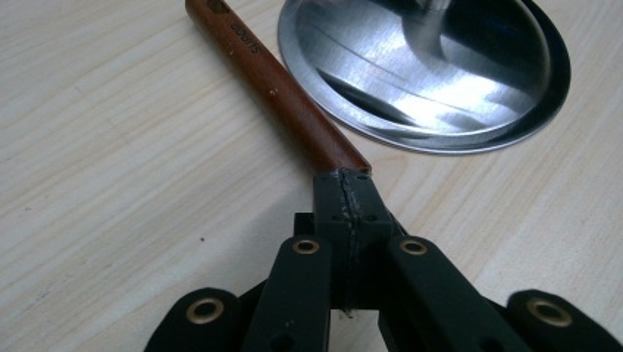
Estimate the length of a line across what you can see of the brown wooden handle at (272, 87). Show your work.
Real size ≈ 1.4 cm
Endpoints: (260, 99), (288, 74)
Size in pixels = sqrt((288 - 260)^2 + (99 - 74)^2) = 38 px
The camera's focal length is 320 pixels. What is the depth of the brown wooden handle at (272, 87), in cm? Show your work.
Depth = focal length * real size / size in pixels = 320 * 1.4 / 38 = 11.8 cm
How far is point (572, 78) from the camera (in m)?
0.159
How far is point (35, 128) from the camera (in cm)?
13.3
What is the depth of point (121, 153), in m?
0.129
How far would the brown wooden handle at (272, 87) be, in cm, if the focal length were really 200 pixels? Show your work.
Depth = focal length * real size / size in pixels = 200 * 1.4 / 38 = 7.4 cm
